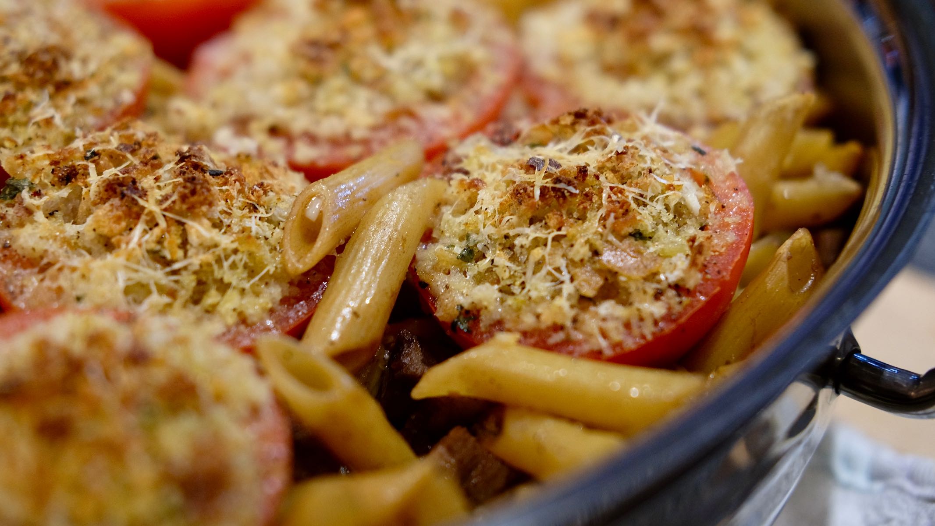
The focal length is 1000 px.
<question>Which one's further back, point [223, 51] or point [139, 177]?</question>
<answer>point [223, 51]</answer>
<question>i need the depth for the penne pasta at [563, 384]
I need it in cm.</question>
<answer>approximately 18.0 centimeters</answer>
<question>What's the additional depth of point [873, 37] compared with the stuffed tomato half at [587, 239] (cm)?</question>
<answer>approximately 6.4 centimeters</answer>
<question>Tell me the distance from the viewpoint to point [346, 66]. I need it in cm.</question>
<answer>approximately 27.4 centimeters</answer>
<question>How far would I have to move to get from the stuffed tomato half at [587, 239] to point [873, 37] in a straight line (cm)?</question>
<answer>approximately 11.7 centimeters</answer>
